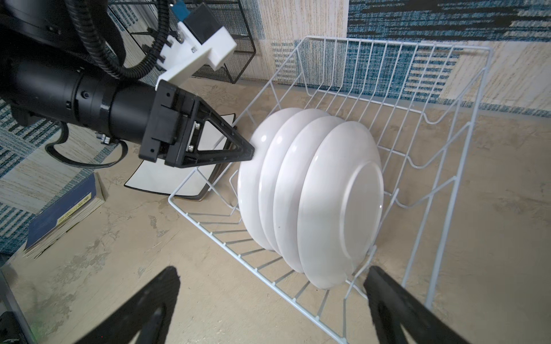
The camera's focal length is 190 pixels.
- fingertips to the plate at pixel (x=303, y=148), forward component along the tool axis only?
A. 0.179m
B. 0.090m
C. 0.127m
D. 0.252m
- C.
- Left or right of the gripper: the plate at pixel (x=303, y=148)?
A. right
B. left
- A.
